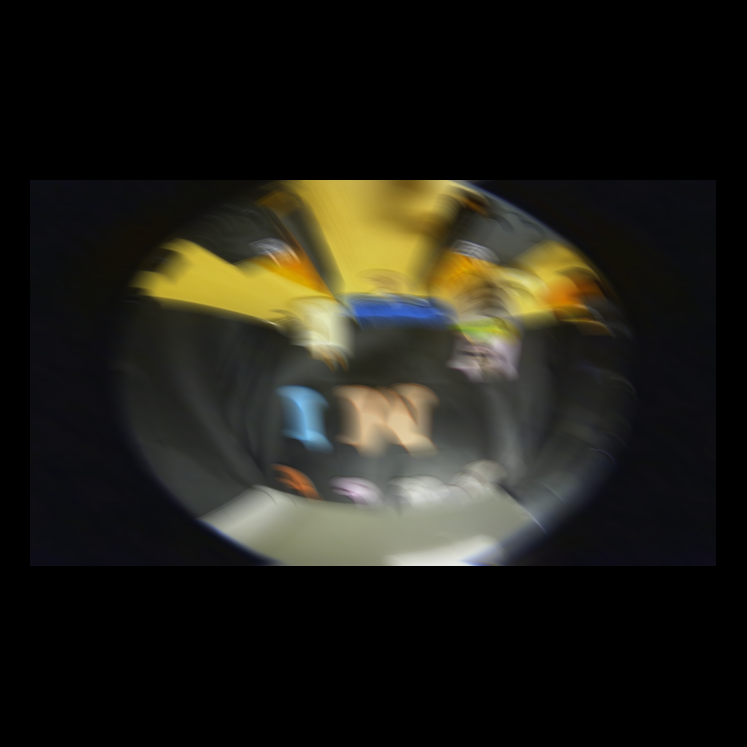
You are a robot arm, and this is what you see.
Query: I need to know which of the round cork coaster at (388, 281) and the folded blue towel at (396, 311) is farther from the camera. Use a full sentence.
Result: From the camera's viewpoint, the farther of the round cork coaster at (388, 281) and the folded blue towel at (396, 311) is the folded blue towel.
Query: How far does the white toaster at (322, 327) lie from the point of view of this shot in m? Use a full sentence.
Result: The distance from the camera to the white toaster at (322, 327) is 0.470 meters.
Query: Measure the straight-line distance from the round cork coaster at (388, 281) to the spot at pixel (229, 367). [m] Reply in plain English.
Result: Straight-line distance, the round cork coaster at (388, 281) to the spot at pixel (229, 367): 0.894 meters.
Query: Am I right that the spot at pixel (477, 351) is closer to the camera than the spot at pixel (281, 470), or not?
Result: Yes.
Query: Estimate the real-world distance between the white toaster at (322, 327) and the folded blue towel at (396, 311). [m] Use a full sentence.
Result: distance from the white toaster at (322, 327) to the folded blue towel at (396, 311) is roughly 0.244 meters
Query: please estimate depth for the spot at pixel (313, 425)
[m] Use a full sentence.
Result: The camera sees the spot at pixel (313, 425) at a depth of 0.746 meters.
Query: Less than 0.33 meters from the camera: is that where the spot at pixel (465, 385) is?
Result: No.
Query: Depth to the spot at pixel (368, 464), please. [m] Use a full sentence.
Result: The estimated depth of the spot at pixel (368, 464) from the camera is 0.774 meters.
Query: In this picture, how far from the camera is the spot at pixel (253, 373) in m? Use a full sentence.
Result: From the viewpoint of this photo, the spot at pixel (253, 373) is 0.701 meters away.
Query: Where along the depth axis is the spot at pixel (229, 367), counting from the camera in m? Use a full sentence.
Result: The distance from the camera to the spot at pixel (229, 367) is 0.676 meters.
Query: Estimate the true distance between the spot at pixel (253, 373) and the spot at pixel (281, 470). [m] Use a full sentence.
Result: The spot at pixel (253, 373) and the spot at pixel (281, 470) are 0.721 meters apart.
